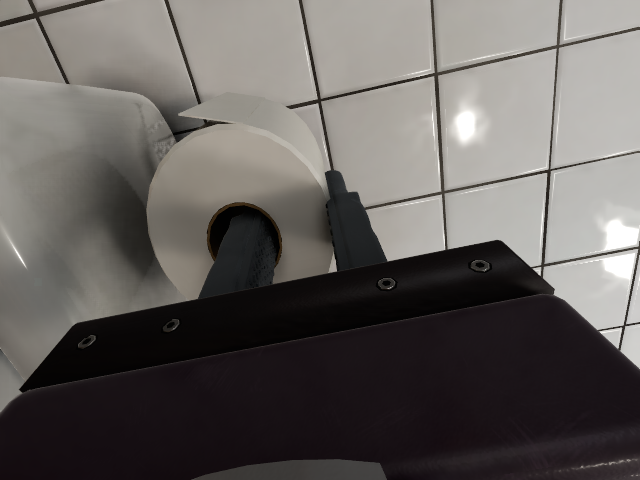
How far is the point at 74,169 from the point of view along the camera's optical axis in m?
0.145

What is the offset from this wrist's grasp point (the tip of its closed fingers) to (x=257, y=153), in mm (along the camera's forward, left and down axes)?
(-55, 14, -11)

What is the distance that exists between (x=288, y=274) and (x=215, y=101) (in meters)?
0.097

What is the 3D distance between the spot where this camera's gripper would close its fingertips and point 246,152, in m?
0.059

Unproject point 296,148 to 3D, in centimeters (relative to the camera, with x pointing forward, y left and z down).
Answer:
(13.2, 1.0, -3.9)

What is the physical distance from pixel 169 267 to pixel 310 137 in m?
0.109

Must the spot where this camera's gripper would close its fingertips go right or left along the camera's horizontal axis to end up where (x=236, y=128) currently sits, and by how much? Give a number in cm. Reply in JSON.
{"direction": "left", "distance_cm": 2.1}

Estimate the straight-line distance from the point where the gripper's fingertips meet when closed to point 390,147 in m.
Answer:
0.136

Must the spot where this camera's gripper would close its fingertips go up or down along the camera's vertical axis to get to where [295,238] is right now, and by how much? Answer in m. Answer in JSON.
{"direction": "down", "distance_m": 0.025}

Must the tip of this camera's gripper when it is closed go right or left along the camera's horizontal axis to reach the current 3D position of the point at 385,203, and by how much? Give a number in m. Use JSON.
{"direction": "right", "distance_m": 0.075}

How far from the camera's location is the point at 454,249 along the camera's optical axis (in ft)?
0.247

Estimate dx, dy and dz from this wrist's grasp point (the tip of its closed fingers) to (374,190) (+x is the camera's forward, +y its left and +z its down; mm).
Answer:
(111, -64, -22)

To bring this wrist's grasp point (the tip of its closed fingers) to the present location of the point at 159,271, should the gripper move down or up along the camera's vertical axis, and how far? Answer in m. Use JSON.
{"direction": "down", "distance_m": 0.045}

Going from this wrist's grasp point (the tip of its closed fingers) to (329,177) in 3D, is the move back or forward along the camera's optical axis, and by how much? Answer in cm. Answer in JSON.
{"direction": "back", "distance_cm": 1.8}

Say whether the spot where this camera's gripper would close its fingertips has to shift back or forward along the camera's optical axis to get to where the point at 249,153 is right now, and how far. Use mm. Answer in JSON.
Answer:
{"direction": "back", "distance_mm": 55}

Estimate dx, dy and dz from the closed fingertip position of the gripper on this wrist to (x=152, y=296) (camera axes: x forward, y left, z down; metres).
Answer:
(0.000, 0.087, 0.059)

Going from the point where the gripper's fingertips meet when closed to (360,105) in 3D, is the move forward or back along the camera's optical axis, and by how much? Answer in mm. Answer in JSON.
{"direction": "forward", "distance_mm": 83}

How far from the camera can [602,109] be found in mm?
273

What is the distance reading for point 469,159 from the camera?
11.27 inches

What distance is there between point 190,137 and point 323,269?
3.37 inches
